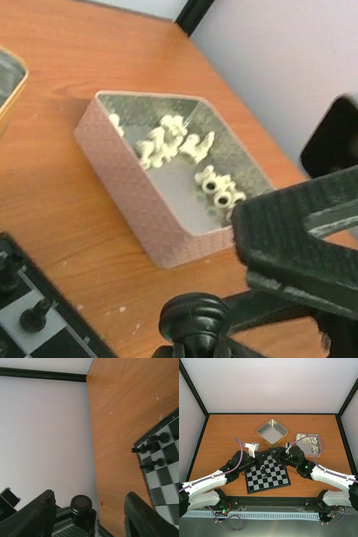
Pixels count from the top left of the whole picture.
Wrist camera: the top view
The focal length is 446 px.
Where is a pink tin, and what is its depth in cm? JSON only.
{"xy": [134, 187], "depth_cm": 38.5}
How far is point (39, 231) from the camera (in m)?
0.339
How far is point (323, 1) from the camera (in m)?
0.697
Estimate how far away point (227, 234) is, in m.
0.413
